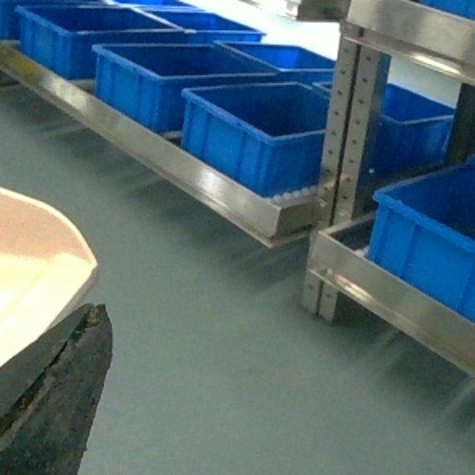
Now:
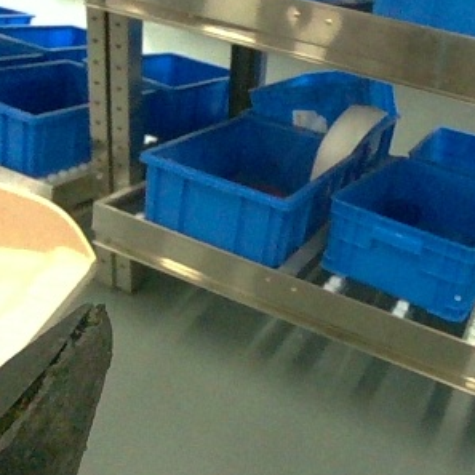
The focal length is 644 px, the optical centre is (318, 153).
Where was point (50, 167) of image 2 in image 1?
[277, 188]
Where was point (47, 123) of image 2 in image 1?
[283, 146]
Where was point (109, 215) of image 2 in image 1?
[331, 246]
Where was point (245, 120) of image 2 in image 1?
[472, 167]
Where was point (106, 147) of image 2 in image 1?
[334, 177]
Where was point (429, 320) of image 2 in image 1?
out of view
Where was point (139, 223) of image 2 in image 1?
[360, 260]
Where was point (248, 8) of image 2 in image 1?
out of view
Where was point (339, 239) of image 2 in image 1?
out of view
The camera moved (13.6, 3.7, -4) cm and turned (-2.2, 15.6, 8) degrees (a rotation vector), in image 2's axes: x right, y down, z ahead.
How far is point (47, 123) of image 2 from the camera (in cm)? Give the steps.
In image 1: (283, 146)
Lens distortion: small
Without the rotation = (283, 146) rotated by (2.2, -15.6, -8) degrees = (98, 138)
Disparity in x = 98 − 47 = 51 px
Pixels from centre = 98 − 318 = -220 px
Depth = (focal length × move right − pixels from centre × move ahead) ÷ disparity = (644 × 13.6 − (-220) × (-4)) ÷ 51 = (8758.4 − 880) ÷ 51 = 7878.4 ÷ 51 = 154.5 cm
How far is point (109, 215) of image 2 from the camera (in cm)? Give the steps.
In image 1: (331, 246)
Lens distortion: small
Without the rotation = (331, 246) rotated by (2.2, -15.6, -8) degrees = (165, 233)
Disparity in x = 165 − 109 = 56 px
Pixels from centre = 165 − 318 = -153 px
Depth = (focal length × move right − pixels from centre × move ahead) ÷ disparity = (644 × 13.6 − (-153) × (-4)) ÷ 56 = (8758.4 − 612) ÷ 56 = 8146.4 ÷ 56 = 145.5 cm
